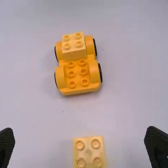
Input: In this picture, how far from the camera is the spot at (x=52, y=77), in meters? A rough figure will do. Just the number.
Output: 0.21
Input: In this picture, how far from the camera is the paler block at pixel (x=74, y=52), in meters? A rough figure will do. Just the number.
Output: 0.18
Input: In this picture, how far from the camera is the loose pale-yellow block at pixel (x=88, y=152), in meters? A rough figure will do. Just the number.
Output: 0.13
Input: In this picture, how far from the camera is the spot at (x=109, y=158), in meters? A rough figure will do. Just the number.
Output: 0.14
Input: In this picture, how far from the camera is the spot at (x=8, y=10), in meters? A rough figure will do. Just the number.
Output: 0.32
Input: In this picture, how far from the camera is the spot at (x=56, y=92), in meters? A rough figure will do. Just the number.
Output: 0.19
